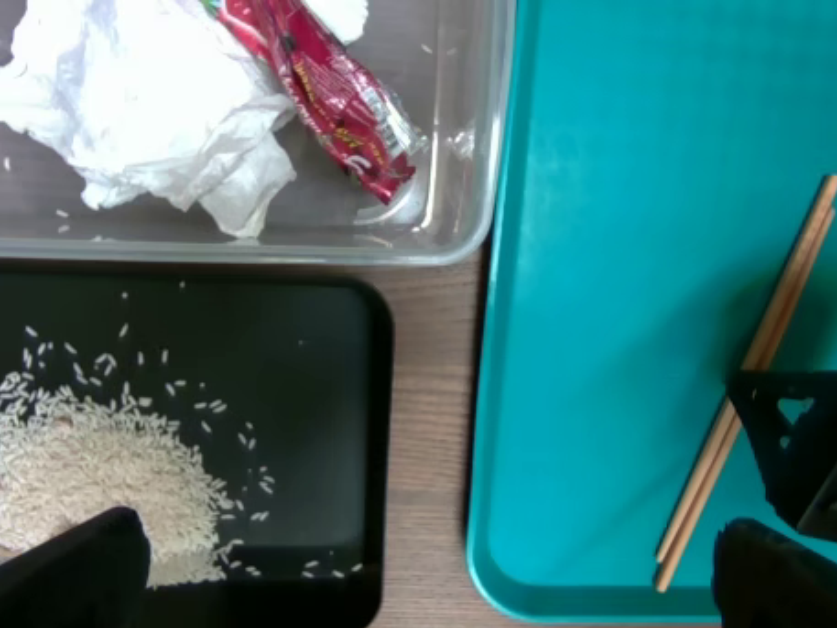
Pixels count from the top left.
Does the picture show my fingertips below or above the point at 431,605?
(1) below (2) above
2

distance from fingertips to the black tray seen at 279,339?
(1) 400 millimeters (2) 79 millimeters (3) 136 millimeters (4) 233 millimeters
4

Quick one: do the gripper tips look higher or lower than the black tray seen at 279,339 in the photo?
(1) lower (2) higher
1

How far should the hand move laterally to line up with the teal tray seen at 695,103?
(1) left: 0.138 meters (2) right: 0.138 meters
2

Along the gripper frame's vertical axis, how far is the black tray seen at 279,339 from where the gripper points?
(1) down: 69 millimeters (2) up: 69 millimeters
1

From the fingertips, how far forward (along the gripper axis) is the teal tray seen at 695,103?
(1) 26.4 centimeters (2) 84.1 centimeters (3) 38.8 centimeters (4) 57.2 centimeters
1

